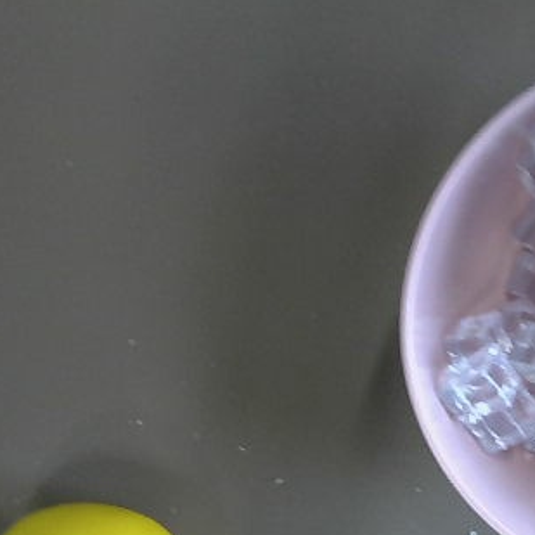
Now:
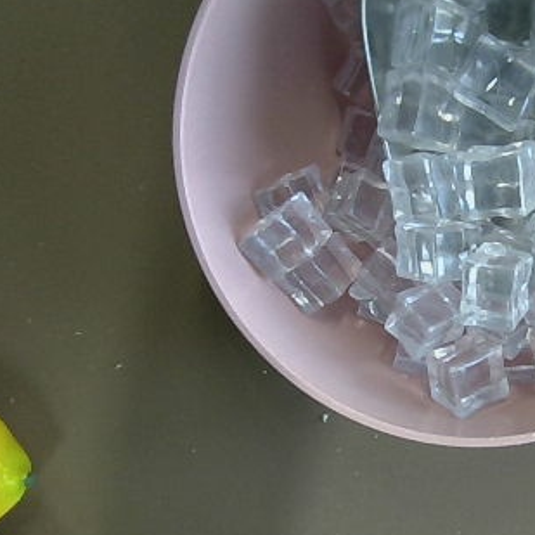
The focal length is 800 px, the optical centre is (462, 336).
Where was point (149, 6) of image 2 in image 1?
[331, 147]
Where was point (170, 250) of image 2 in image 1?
[335, 372]
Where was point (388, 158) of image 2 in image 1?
out of view
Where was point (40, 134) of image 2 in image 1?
[219, 261]
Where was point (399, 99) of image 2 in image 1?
out of view
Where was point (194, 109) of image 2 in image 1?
[418, 276]
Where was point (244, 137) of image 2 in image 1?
[443, 290]
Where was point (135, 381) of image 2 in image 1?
[293, 495]
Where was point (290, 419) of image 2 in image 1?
out of view
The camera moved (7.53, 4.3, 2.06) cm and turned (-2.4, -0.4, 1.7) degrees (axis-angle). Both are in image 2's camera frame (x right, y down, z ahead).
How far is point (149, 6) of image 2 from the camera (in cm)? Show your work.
In image 1: (331, 147)
Lens distortion: small
Without the rotation = (331, 147) rotated by (2.4, 0.4, -1.7) degrees = (329, 115)
Shift in x = 329 - 149 = 180 px
Pixels from centre = 329 - 462 = -133 px
Depth = (focal length * move right - pixels from centre * move ahead) / shift = (800 * 7.53 - (-133) * 2.06) / 180 = (6024 - (-273.98)) / 180 = 6297.98 / 180 = 35.0 cm
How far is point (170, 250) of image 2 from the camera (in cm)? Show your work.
In image 1: (335, 372)
Lens distortion: small
Without the rotation = (335, 372) rotated by (2.4, 0.4, -1.7) degrees = (341, 342)
Shift in x = 341 - 170 = 171 px
Pixels from centre = 341 - 462 = -121 px
Depth = (focal length * move right - pixels from centre * move ahead) / shift = (800 * 7.53 - (-121) * 2.06) / 171 = (6024 - (-249.26)) / 171 = 6273.26 / 171 = 36.7 cm
